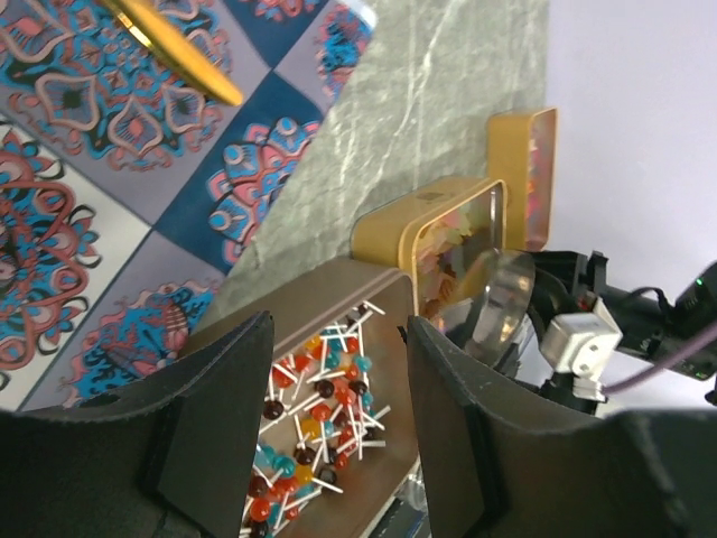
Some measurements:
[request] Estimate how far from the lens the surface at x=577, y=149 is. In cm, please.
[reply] Close to 72.3 centimeters.
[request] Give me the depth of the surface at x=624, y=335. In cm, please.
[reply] Roughly 38.4 centimeters from the viewpoint.
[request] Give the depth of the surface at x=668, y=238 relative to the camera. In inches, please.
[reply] Around 27.9 inches.
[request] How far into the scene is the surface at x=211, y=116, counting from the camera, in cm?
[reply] About 22.9 centimeters.
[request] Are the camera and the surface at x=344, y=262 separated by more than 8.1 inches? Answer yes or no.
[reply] yes
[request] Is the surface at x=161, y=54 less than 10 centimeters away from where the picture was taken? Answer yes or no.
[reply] no
